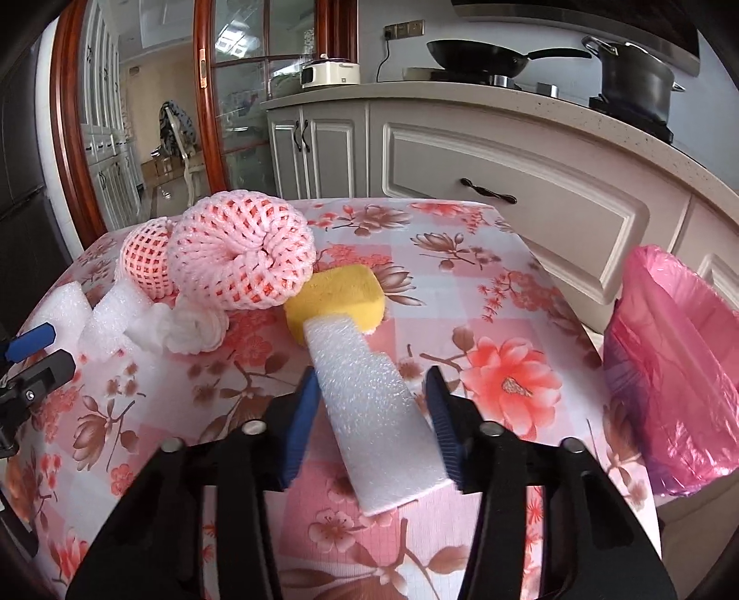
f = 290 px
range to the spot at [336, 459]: 13.5 cm.
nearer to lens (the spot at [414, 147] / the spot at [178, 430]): The spot at [178, 430].
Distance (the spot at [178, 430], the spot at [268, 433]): 12.1 cm.
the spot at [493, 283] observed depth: 25.3 cm.
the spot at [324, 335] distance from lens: 15.5 cm.
